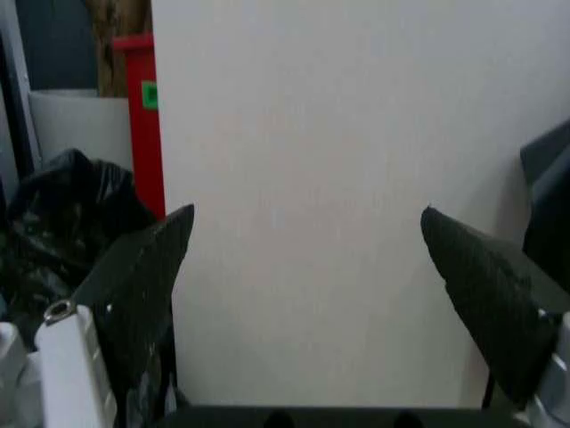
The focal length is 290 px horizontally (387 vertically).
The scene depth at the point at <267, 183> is 41.9 cm.
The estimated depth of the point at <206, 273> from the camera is 47.2 cm.
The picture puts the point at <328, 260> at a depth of 42.6 cm.
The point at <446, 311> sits 40.5 cm from the camera.
